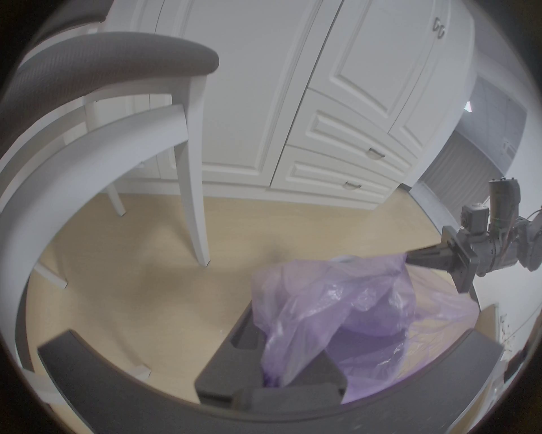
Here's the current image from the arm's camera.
What's the distance between the point at 314,114 and the point at 216,231?
A) 47.8 cm
B) 100.3 cm
A

Camera-to-point at 268,237 range?
A) 25.0 cm
B) 51.0 cm
C) 104.0 cm
D) 12.3 cm
B

Report the depth value at the point at 267,105.
A) 33.3 cm
B) 51.6 cm
A

Taking depth into account, what's the distance between the point at 394,180 and the point at 330,100?
A) 391.8 cm
B) 118.2 cm
C) 215.2 cm
D) 65.0 cm
D

